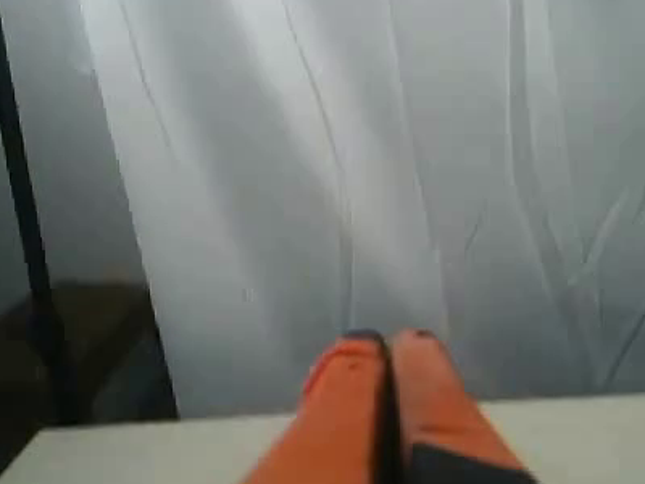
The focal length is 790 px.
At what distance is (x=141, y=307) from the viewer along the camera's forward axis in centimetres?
106.2

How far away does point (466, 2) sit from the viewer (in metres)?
0.741

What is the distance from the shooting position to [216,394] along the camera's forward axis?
0.923 m

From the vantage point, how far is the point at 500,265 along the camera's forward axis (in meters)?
0.833

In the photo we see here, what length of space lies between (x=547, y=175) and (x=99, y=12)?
1.573 ft

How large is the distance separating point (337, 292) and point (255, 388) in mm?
149

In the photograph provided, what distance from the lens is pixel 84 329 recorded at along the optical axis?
101.1cm

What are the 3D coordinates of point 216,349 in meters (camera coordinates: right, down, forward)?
(-0.116, 0.117, 0.905)

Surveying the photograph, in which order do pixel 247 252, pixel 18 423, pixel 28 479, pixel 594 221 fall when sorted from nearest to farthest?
pixel 28 479, pixel 594 221, pixel 247 252, pixel 18 423

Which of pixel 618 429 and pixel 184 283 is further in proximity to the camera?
pixel 184 283

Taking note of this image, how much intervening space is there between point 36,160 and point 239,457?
0.467 m

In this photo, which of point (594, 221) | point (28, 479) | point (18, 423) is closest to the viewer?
point (28, 479)

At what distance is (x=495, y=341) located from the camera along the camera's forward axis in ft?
2.837

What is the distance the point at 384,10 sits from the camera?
755 mm

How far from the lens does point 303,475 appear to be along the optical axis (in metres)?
0.080

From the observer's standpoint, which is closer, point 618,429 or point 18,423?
point 618,429

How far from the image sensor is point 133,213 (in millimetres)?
866

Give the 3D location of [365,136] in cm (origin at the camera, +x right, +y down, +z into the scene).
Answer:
(4.3, -10.8, 80.3)

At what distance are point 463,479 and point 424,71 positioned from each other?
72.4cm

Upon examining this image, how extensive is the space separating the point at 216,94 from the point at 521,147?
0.314 m

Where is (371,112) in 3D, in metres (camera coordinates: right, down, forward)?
(0.049, -0.131, 0.793)

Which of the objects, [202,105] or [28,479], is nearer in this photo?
[28,479]
